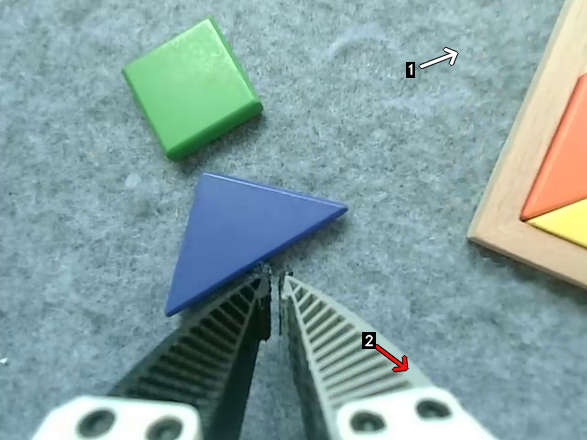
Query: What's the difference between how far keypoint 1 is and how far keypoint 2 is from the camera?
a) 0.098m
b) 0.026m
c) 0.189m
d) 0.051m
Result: d
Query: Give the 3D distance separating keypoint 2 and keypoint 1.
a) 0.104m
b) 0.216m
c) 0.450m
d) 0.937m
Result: a
